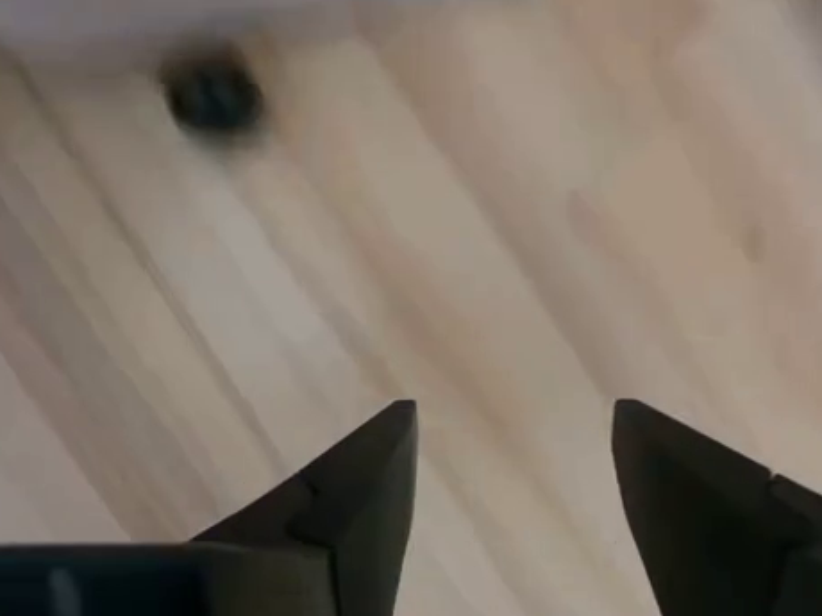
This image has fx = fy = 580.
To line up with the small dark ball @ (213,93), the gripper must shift left.
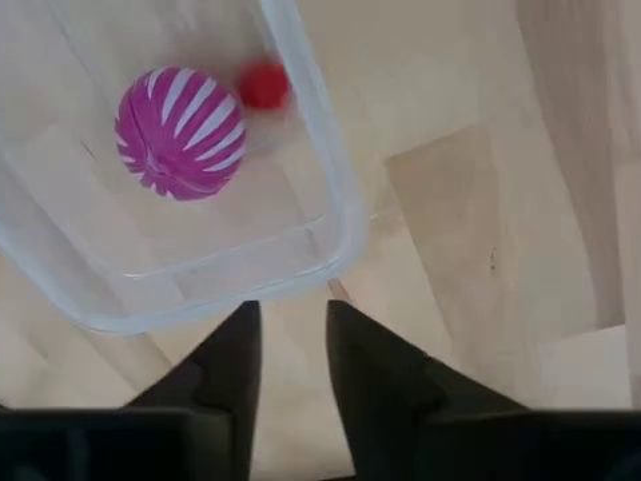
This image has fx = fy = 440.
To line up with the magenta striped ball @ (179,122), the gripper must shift left.
